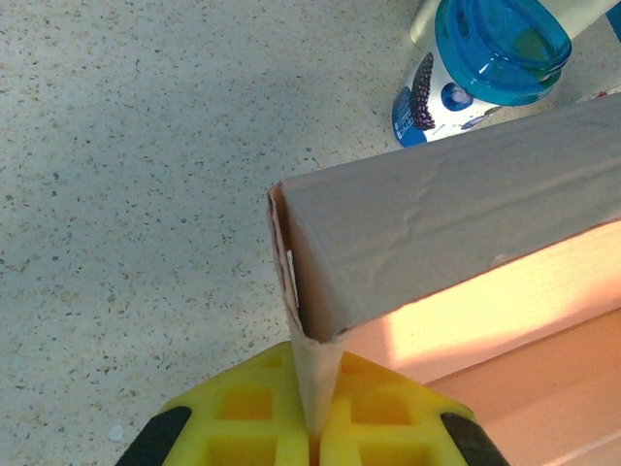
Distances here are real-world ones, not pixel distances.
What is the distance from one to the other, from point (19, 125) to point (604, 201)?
0.957 ft

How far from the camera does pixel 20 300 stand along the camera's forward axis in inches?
7.98

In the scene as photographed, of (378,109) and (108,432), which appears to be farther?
(378,109)

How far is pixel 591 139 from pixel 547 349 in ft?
0.36

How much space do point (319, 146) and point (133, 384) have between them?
0.677ft

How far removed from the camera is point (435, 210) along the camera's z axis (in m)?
0.07

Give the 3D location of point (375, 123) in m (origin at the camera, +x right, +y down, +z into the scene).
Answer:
(0.056, -0.093, 0.325)

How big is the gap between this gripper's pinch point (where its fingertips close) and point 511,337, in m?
0.10

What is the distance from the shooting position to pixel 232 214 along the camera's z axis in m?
0.26

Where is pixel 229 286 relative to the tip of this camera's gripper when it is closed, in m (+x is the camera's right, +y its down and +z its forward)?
(-0.053, 0.000, 0.148)

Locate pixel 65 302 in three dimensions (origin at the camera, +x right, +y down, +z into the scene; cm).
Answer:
(-13.7, 3.9, 20.9)

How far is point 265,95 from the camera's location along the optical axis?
29.8cm

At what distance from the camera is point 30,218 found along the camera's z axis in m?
0.22

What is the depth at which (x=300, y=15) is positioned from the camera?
13.35 inches

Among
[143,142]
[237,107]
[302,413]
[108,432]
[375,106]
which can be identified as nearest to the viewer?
[302,413]

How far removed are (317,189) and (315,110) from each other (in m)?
0.25

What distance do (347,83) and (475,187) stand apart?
11.26 inches

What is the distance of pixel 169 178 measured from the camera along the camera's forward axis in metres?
0.25

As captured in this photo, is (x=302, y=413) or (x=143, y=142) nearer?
(x=302, y=413)

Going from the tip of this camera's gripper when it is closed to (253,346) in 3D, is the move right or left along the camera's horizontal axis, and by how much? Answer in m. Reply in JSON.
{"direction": "left", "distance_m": 0.036}

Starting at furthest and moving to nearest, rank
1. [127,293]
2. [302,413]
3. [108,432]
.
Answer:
[127,293], [108,432], [302,413]

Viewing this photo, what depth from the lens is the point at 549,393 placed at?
0.15 m

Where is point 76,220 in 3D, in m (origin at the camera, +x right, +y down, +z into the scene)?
(-0.140, -0.007, 0.225)

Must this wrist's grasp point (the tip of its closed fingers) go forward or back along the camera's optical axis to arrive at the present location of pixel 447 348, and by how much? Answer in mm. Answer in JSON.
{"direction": "forward", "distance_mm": 48}

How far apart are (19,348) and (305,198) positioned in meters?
0.21

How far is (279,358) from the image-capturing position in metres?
0.08
